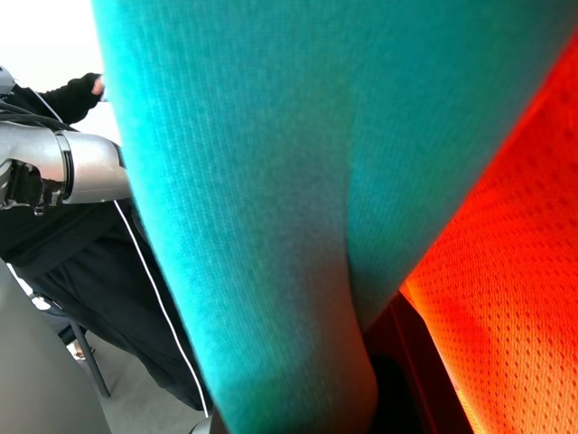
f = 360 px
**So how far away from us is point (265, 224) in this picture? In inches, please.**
about 2.0 in

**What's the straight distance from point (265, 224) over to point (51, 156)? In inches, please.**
about 12.9 in

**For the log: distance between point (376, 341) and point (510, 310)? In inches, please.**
about 2.8 in

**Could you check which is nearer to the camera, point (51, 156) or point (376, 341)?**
point (376, 341)

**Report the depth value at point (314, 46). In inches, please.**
about 1.8 in

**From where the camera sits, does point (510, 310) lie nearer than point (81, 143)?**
yes

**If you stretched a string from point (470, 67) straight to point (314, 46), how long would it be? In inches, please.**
about 0.9 in

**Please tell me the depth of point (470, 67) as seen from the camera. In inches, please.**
about 2.0 in

